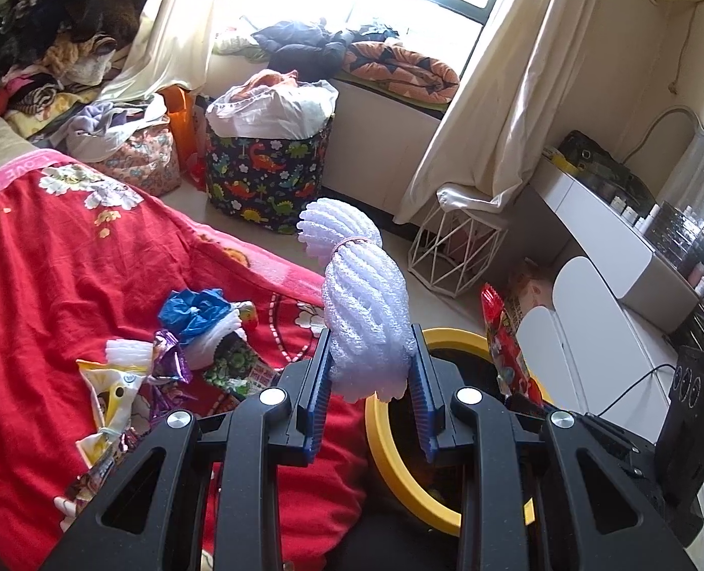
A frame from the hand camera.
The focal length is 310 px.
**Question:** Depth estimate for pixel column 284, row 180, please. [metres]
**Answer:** Around 1.110 metres

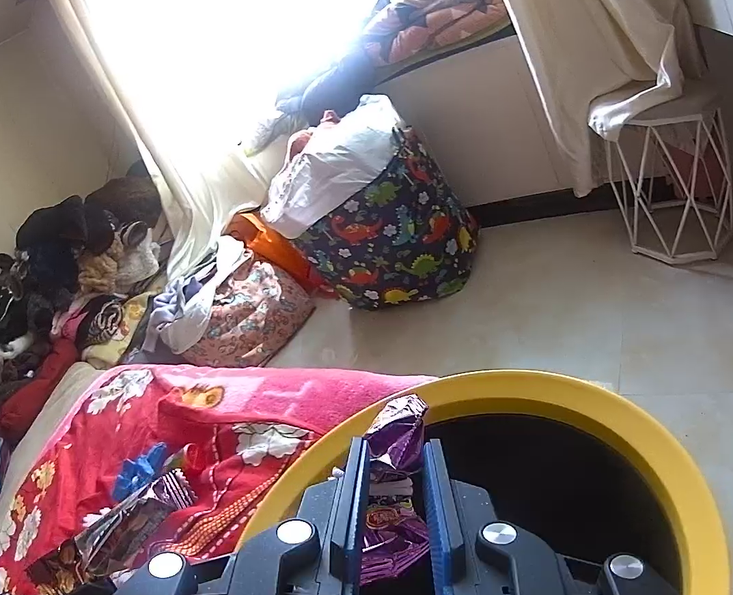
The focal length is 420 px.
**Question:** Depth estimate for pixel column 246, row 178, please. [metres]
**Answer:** Around 1.721 metres

